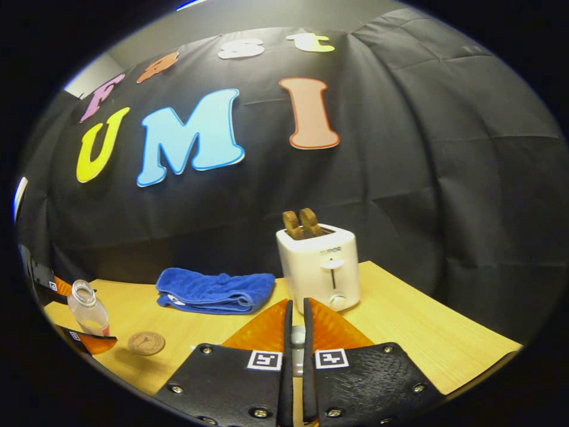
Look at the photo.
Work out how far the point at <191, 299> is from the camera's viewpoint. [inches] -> 14.5 in
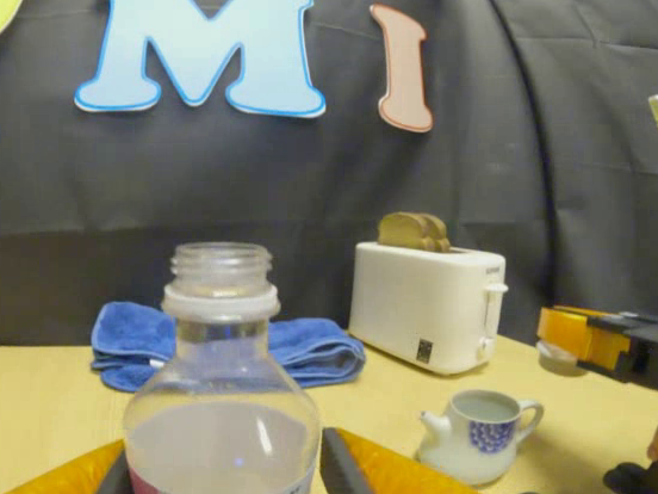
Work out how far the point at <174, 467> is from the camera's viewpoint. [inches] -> 3.5 in
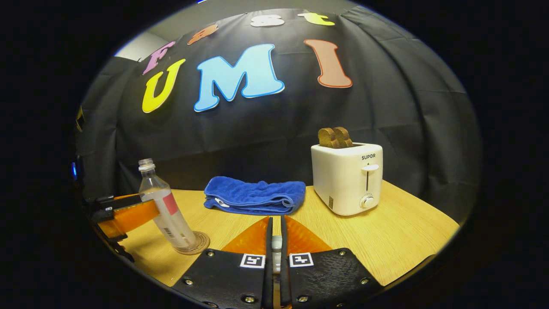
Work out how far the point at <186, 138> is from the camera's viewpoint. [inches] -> 17.7 in
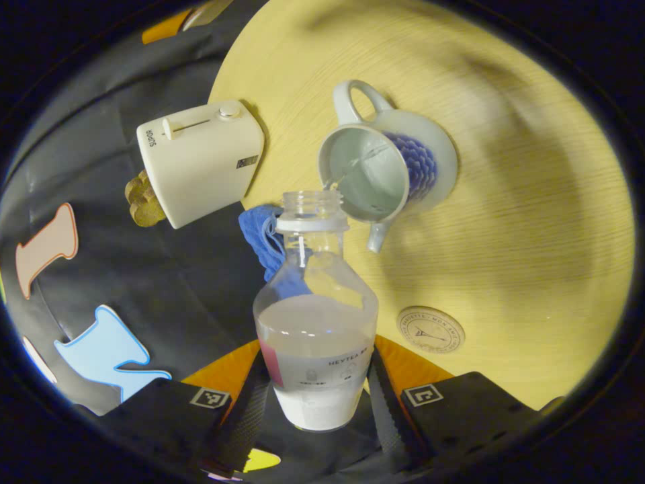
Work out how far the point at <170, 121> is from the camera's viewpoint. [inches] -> 7.1 in
